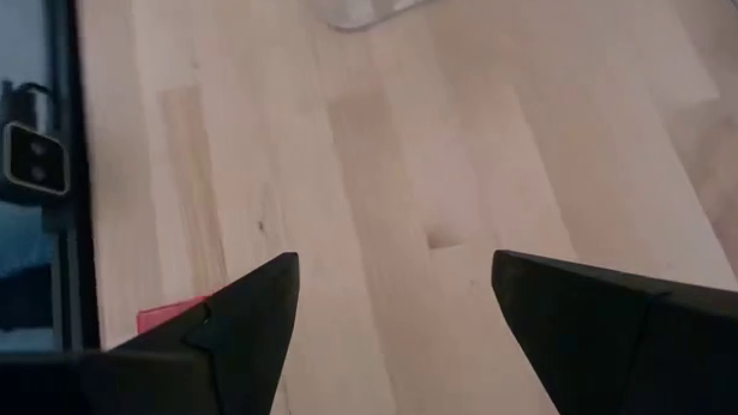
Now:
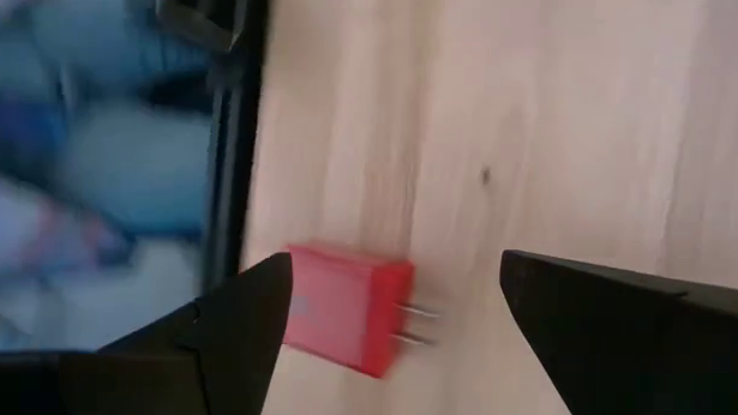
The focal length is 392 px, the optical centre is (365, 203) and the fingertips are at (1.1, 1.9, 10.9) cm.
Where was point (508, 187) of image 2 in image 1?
[274, 227]
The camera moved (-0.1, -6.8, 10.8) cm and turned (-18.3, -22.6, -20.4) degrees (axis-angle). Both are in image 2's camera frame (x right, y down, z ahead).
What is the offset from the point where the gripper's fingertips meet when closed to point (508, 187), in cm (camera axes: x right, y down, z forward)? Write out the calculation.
Match in image 1: (274, 227)
Lens distortion: small
Without the rotation = (274, 227) rotated by (18.3, 22.6, 20.4) degrees = (449, 95)
Shift in y = 95 - 187 = -92 px
Pixels from centre = 95 - 203 = -108 px
Depth = (focal length · move down - pixels from centre · move ahead) / shift = (392 · (-6.8) - (-108) · 10.8) / (-92) = (-2665.6 - (-1166.4)) / (-92) = -1499.2 / (-92) = 16.3 cm
Right of the camera = (x - centre x) · depth / focal length = (508 - 365) · 16.3 / 392 = 5.9 cm
Down from the camera = (y - centre y) · depth / focal length = (187 - 203) · 16.3 / 392 = -0.7 cm
From the fingertips = (right, down, depth) - fingertips = (5.9, -0.7, 16.3) - (1.1, 1.9, 10.9) = (4.8, -2.6, 5.4) cm
Between the fingers? no
